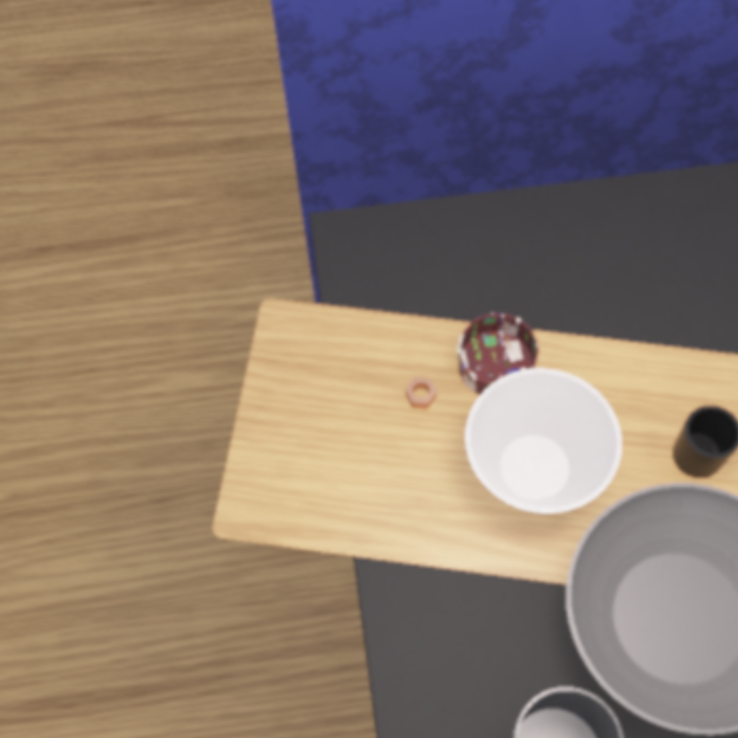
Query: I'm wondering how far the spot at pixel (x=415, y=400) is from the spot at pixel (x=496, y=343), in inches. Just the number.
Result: 4.0
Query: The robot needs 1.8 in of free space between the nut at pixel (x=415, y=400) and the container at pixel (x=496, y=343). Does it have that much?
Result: No
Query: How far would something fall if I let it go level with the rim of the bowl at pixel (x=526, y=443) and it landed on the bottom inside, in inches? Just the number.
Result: 2.6
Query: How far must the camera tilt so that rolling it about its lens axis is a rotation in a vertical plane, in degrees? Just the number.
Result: 64
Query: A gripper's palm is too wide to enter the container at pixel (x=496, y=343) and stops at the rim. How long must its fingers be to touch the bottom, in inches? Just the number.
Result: 1.2
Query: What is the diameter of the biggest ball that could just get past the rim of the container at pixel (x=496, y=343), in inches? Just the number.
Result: 2.8
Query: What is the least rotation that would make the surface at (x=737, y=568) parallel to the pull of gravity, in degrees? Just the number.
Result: 51
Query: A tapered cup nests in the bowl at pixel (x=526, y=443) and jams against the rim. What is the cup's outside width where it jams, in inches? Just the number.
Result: 5.0
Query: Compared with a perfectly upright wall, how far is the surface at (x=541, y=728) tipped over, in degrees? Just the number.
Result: 89
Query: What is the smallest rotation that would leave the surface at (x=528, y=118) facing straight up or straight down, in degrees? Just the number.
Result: 90
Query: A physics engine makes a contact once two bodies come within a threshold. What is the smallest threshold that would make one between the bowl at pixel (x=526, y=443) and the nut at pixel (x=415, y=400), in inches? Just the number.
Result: 2.5
